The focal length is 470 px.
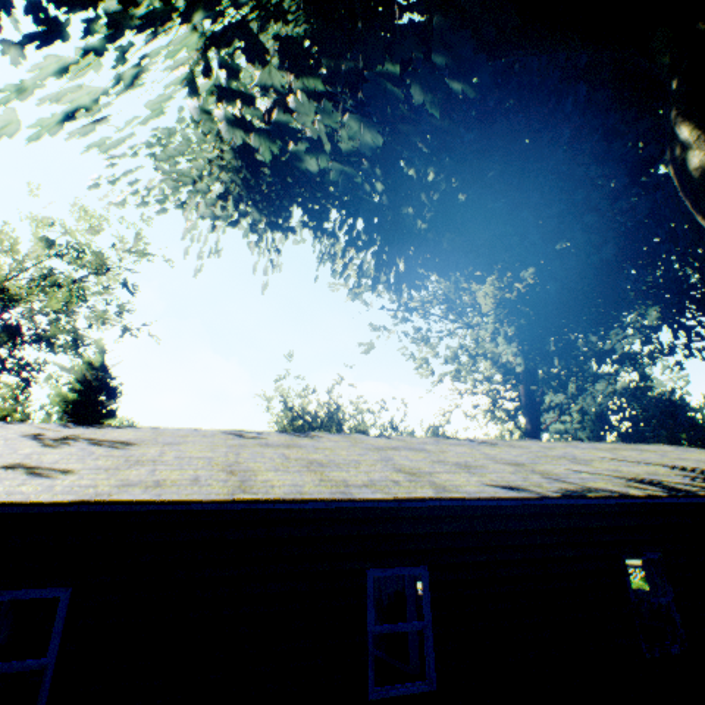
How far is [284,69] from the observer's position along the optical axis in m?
10.0

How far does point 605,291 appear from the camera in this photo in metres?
12.3

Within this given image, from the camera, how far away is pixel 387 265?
38.8 ft

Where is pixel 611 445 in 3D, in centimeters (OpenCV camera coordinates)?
(860, 304, 1531)

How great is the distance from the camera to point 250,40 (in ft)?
20.2

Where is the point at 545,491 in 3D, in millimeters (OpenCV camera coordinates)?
(3199, 2251, 7771)

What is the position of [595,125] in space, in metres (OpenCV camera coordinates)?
(5.10, -4.74, 9.08)

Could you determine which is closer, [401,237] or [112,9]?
[112,9]

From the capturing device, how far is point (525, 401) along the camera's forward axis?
81.6ft

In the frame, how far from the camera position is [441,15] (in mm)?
4619

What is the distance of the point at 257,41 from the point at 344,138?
7.14 ft

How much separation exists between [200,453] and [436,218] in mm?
6455

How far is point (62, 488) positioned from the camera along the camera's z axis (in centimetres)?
626

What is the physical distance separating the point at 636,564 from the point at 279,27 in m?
85.9

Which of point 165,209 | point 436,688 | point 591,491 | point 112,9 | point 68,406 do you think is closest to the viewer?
point 112,9

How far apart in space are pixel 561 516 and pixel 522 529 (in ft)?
3.08

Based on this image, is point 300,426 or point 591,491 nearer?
point 591,491

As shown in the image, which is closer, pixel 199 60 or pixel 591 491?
pixel 199 60

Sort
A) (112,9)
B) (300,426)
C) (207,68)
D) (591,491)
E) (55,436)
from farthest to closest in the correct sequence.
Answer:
(300,426), (55,436), (591,491), (207,68), (112,9)

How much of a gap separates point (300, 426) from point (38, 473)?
48.2 m

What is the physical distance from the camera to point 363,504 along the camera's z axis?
6.76 meters

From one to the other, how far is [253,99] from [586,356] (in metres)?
25.2

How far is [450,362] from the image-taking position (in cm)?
3546
